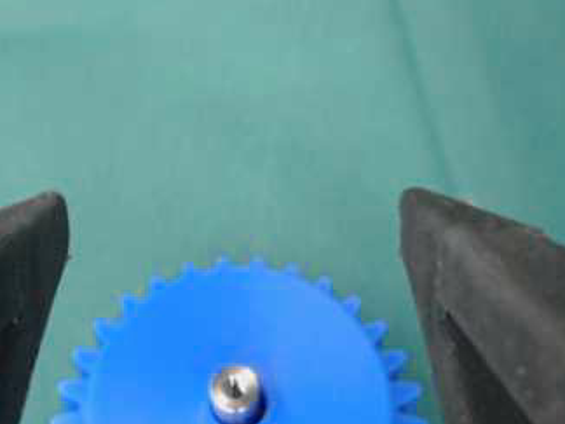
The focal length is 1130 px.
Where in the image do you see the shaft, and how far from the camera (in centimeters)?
(236,391), 24.6 centimetres
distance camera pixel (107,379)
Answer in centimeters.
25.6
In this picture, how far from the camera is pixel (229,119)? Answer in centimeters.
34.2
